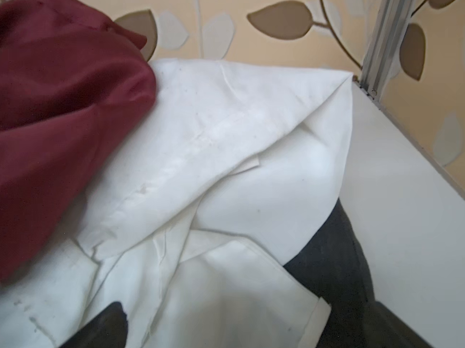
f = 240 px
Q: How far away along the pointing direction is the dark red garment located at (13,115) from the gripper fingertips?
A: approx. 6.2cm
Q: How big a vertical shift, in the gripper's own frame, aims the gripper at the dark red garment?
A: 5.9cm up
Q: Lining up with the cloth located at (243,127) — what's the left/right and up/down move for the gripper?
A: 0.3cm right; 4.5cm up
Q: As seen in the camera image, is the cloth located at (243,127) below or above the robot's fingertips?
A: above
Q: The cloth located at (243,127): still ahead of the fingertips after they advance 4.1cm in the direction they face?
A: yes
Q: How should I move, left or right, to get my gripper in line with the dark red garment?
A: left
